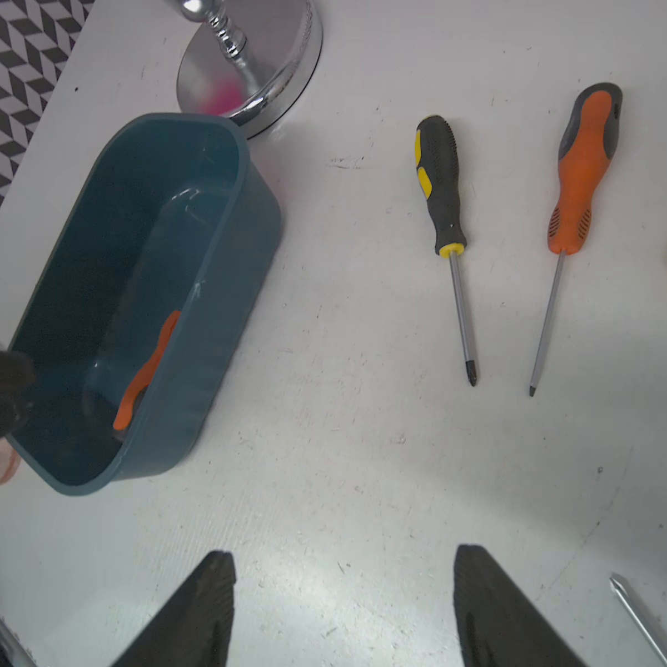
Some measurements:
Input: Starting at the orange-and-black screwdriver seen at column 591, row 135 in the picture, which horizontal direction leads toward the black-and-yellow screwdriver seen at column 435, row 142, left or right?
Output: left
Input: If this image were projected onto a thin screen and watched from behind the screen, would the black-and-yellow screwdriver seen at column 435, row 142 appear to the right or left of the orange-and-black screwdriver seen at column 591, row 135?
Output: right
